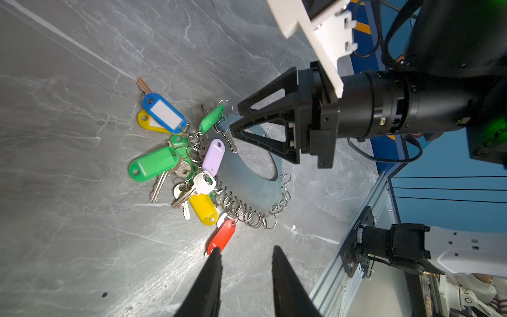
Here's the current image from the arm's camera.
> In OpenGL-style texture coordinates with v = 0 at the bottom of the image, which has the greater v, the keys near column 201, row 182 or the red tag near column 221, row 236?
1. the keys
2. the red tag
1. the keys
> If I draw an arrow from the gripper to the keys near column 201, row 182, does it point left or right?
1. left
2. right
1. left
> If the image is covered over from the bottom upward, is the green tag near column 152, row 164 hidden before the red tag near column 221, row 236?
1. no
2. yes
1. no
